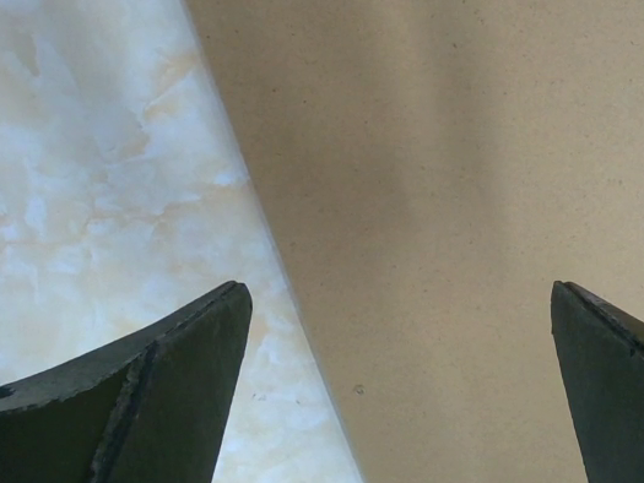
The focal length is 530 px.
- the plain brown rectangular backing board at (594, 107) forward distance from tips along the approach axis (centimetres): 8
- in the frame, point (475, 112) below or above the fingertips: above
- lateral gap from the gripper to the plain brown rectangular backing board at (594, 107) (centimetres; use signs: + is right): 8
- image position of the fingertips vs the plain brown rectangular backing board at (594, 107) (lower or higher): lower
